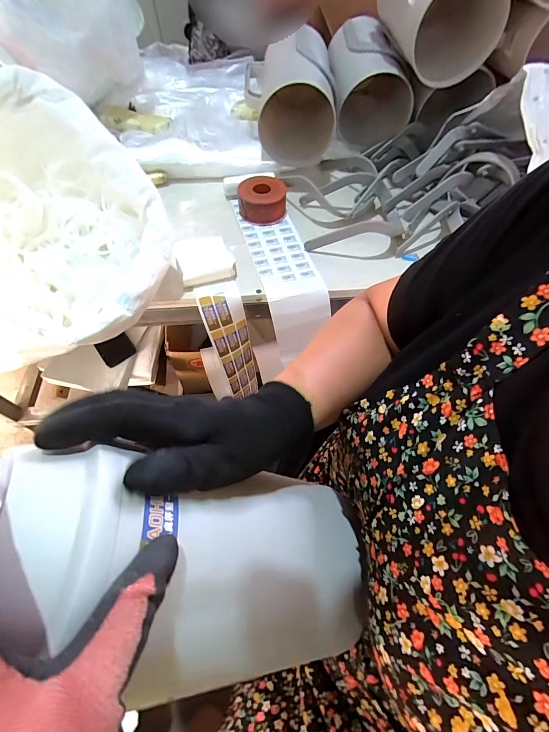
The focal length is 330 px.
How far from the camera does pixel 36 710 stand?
0.101 meters

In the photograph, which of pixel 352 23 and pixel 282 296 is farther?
pixel 352 23

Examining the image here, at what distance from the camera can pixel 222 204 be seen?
0.731 m

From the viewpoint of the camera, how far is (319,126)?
2.639 ft

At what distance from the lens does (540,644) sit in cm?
13.8

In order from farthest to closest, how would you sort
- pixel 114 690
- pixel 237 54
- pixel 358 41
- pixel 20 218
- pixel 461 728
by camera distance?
pixel 237 54 > pixel 358 41 > pixel 20 218 > pixel 461 728 > pixel 114 690

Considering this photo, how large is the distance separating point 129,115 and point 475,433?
1.059 meters

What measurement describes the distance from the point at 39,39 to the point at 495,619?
1065 mm

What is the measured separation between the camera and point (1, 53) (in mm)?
605

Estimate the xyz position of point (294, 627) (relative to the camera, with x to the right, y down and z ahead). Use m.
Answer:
(0.015, 0.189, 0.237)

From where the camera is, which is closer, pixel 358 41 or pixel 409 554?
pixel 409 554

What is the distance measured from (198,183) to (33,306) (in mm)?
460

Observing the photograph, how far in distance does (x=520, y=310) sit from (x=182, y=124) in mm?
938

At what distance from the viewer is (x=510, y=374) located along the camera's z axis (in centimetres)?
18.0

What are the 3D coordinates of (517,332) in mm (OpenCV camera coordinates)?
(132, -18, 178)

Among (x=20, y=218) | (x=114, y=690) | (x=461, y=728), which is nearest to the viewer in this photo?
(x=114, y=690)

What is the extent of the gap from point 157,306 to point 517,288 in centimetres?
52.6

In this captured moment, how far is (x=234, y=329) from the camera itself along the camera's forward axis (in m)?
0.608

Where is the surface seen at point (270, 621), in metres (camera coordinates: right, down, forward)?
(-0.003, 0.169, 0.217)

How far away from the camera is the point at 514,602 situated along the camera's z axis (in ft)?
0.510

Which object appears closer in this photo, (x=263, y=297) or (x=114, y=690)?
(x=114, y=690)

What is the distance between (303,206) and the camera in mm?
713

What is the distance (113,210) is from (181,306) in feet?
0.606
